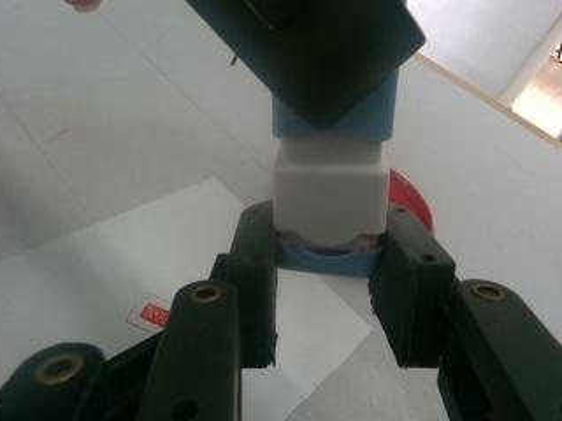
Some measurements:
Question: What's the camera's distance to the surface at (x=317, y=265) (cm)?
Answer: Around 9.1 cm.

Question: Is it more than 6.7 cm from the camera to the surface at (x=294, y=249)? Return a boolean.
Answer: true

Question: depth from camera for the surface at (x=408, y=93)
Report lengths in cm.
Answer: About 34.5 cm from the camera.

Question: How far away from the viewer does the surface at (x=341, y=379) sit (cm)?
Answer: Estimated at 14.0 cm.

Question: Next, the distance between the surface at (x=199, y=174) and the surface at (x=352, y=269). Report lengths in cm.
Answer: Best guess: 12.1 cm.

Question: whats closer to the camera the surface at (x=547, y=223) or the surface at (x=352, y=269)
Answer: It looks like the surface at (x=352, y=269) is nearer.

